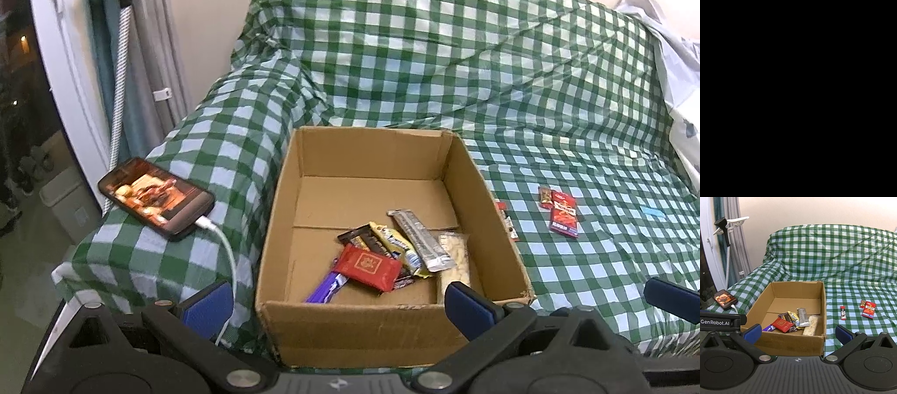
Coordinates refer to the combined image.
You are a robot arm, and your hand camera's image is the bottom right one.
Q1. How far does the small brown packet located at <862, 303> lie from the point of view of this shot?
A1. 21.5 inches

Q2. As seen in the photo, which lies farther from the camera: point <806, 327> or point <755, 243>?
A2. point <755, 243>

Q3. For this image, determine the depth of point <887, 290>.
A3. 24.5 inches

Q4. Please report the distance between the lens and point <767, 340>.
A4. 12.9 inches

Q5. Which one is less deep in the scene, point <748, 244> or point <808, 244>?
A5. point <808, 244>

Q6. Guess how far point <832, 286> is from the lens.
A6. 29.4 inches

